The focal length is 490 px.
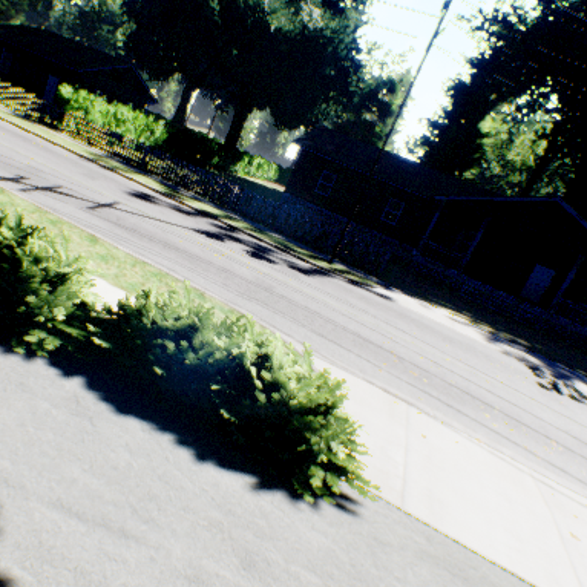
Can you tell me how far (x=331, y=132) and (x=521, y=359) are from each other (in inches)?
1018

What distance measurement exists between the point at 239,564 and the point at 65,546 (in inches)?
55.6

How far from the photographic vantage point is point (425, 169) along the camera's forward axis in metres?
37.2

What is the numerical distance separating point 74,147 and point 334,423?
1994 centimetres

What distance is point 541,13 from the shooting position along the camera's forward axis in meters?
46.7

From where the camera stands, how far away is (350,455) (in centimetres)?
595

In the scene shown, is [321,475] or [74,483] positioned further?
[321,475]

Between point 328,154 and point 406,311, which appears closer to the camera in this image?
point 406,311

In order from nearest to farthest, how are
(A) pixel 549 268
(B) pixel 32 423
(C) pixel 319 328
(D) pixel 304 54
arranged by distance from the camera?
(B) pixel 32 423 < (C) pixel 319 328 < (A) pixel 549 268 < (D) pixel 304 54

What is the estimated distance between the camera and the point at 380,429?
7572 millimetres

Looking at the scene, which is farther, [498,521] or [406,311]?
[406,311]

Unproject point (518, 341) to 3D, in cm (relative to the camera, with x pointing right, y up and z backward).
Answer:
(929, -190, -2177)

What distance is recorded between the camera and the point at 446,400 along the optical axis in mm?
10260

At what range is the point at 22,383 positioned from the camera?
4.91 meters

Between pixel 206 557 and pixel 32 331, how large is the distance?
3225mm

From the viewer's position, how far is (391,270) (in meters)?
26.7

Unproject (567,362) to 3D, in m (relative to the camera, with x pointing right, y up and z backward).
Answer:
(11.18, -2.76, -21.75)

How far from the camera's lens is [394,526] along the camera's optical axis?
5.61 meters

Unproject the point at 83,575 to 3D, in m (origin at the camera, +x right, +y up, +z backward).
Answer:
(-1.48, -1.96, -3.39)

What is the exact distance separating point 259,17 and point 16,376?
118ft

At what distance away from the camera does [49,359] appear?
218 inches

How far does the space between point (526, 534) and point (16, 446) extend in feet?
20.1

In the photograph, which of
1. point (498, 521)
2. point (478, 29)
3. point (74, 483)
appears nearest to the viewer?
point (74, 483)
